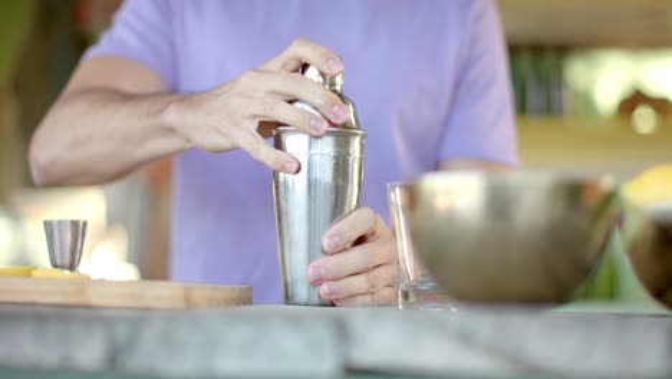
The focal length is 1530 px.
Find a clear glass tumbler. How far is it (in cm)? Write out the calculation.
Location: (408, 260)
Edges: (391, 183), (425, 307)
Apparent span = √((425 − 391)² + (307 − 183)²) = 129 px
Physical span ≈ 12.5 cm
Depth = focal length × physical span ÷ apparent span = 1530 × 12.5 ÷ 129 = 148.3 cm
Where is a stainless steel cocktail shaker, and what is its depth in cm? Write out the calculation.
Location: (316, 191)
Edges: (293, 303), (339, 76)
Apparent span = √((339 − 293)² + (303 − 76)²) = 232 px
Physical span ≈ 22.8 cm
Depth = focal length × physical span ÷ apparent span = 1530 × 22.8 ÷ 232 = 150.4 cm
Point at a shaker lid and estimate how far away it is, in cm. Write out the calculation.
Location: (336, 89)
Edges: (305, 63), (361, 128)
Apparent span = √((361 − 305)² + (128 − 63)²) = 86 px
Physical span ≈ 8.8 cm
Depth = focal length × physical span ÷ apparent span = 1530 × 8.8 ÷ 86 = 156.6 cm
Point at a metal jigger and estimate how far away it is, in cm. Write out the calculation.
Location: (65, 241)
Edges: (65, 220), (65, 269)
Apparent span = 269 − 220 = 49 px
Physical span ≈ 5.1 cm
Depth = focal length × physical span ÷ apparent span = 1530 × 5.1 ÷ 49 = 159.2 cm
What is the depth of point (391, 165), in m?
2.156
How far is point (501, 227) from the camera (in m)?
1.067
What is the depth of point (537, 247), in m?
1.068
